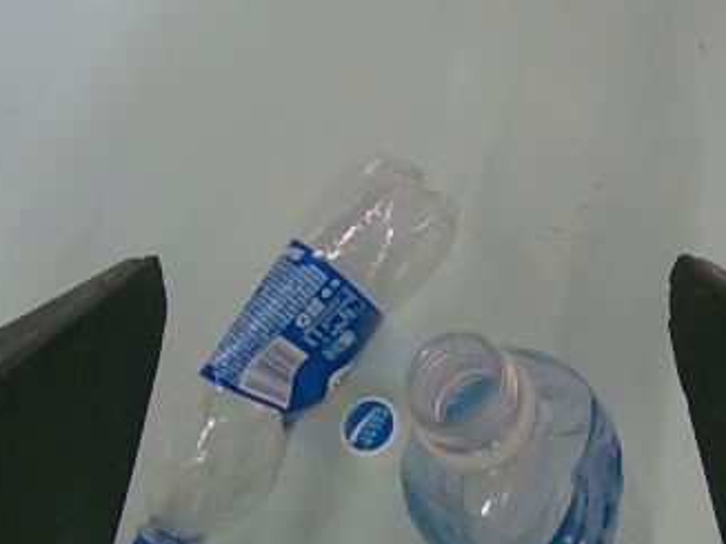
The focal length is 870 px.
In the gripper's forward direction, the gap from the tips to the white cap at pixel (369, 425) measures 88 mm.
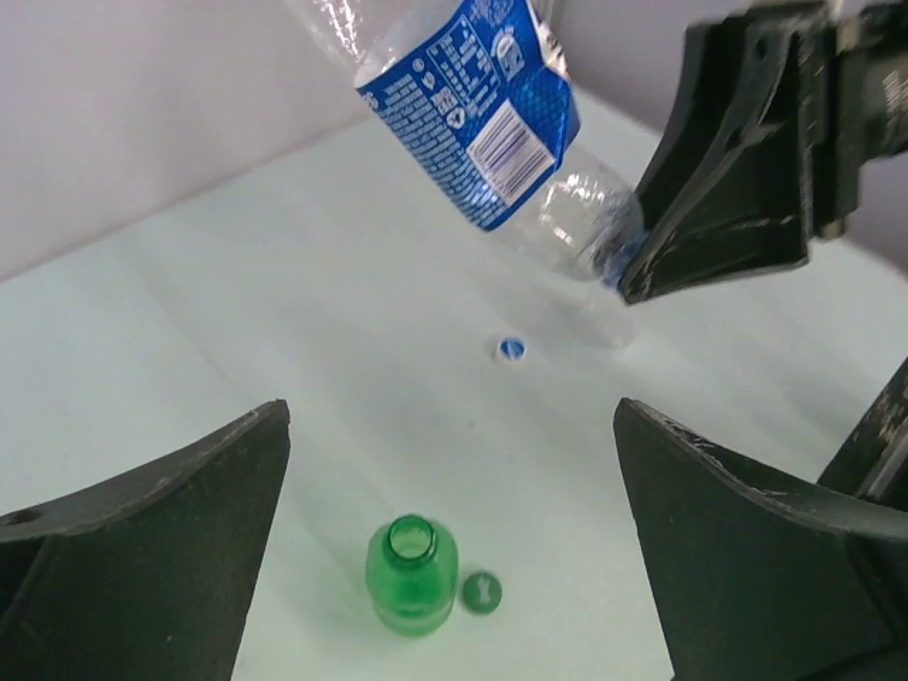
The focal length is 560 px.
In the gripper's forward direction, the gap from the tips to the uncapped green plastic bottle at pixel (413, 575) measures 14 mm.
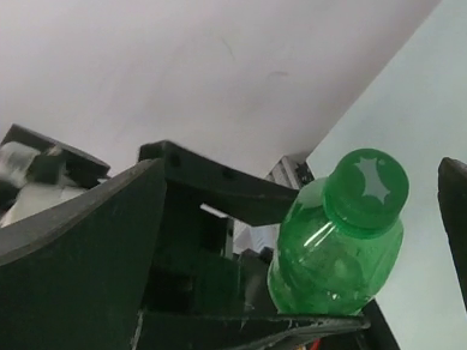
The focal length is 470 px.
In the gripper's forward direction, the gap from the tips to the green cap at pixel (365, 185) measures 11 mm.
